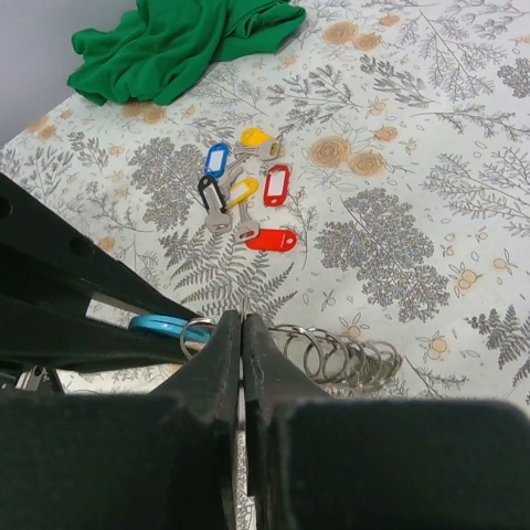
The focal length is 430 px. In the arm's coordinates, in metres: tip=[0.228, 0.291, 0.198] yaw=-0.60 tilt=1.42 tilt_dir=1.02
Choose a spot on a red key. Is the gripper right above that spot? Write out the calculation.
Red key: pixel (275, 240)
Where the gripper would land: (330, 427)
Offset right in the image: about -0.033 m
Offset up in the image: about 0.163 m
Image right, in the arm's axes = (cos(yaw), sin(yaw)) = (cos(-0.60), sin(-0.60)) = (0.825, -0.565)
Image up, in the arm's axes = (-sin(yaw), cos(yaw)) = (0.565, 0.825)
Move = offset right * image right + offset up * image up = -0.033 * (0.825, -0.565) + 0.163 * (0.565, 0.825) = (0.065, 0.153) m
Goal = tip + move = (0.228, 0.291) + (0.065, 0.153) = (0.293, 0.444) m
Distance to move = sqrt(0.065^2 + 0.153^2) = 0.166 m
Lined up (within 0.02 m)? 0.166 >= 0.02, so no
